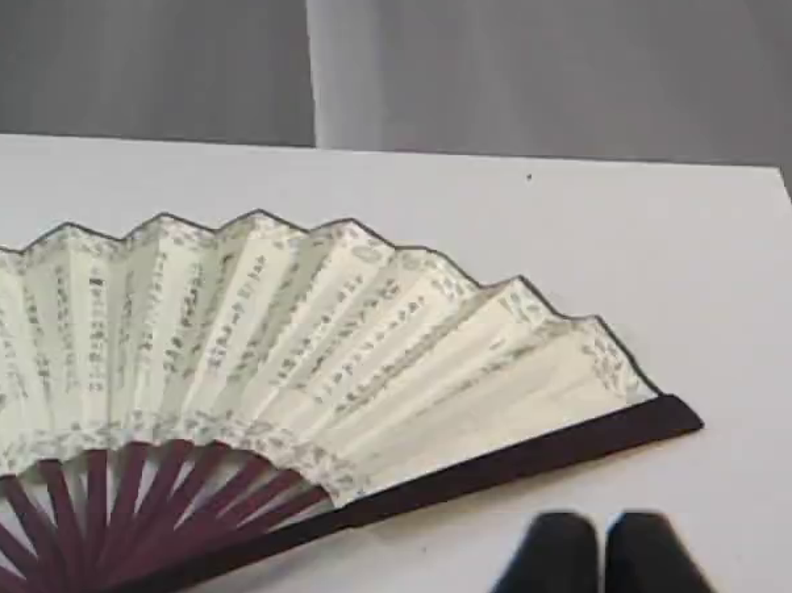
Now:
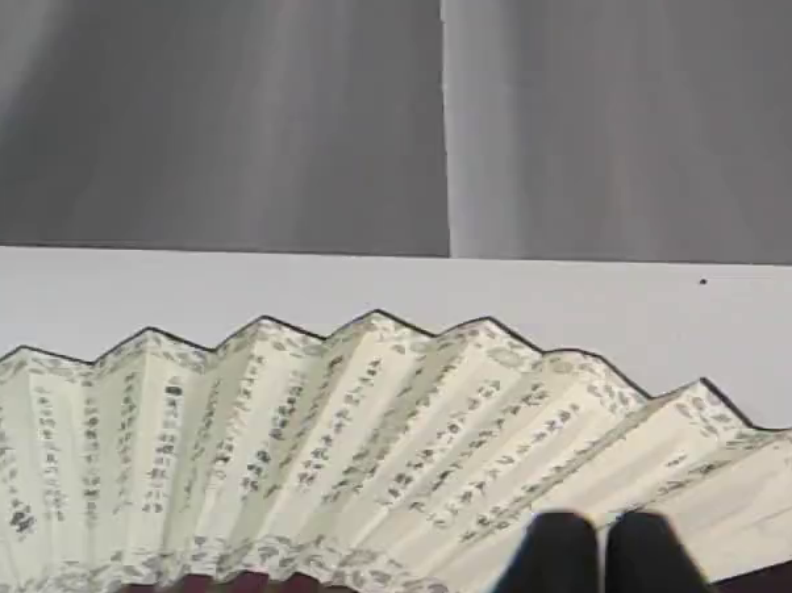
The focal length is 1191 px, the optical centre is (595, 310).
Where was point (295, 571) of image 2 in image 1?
[212, 439]
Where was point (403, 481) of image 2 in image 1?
[289, 366]
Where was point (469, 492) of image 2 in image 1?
[339, 373]
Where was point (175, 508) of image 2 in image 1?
[113, 386]
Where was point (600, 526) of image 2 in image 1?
[437, 402]
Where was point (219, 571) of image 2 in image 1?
[154, 439]
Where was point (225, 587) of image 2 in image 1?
[161, 450]
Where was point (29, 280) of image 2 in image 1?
out of view
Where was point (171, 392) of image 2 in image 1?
[94, 283]
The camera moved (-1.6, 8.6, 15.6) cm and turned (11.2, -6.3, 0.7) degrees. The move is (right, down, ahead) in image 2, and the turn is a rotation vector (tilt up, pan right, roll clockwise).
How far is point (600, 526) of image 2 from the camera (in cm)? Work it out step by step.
Same point in image 1: (437, 402)
Lens distortion: small
With the camera's turn undone = (437, 402) rotated by (-11.2, 6.3, -0.7) degrees = (569, 642)
Shift in y = 642 - 526 = 116 px
Pixels from centre = 642 - 310 = 332 px
Depth = (focal length · move down - pixels from centre · move ahead) / shift = (1191 · 8.6 - 332 · 15.6) / 116 = (10242.6 - 5179.2) / 116 = 5063.4 / 116 = 43.6 cm
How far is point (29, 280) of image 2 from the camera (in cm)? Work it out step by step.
Same point in image 1: out of view, so can't triangulate
Depth by eye ≈ 65.9 cm
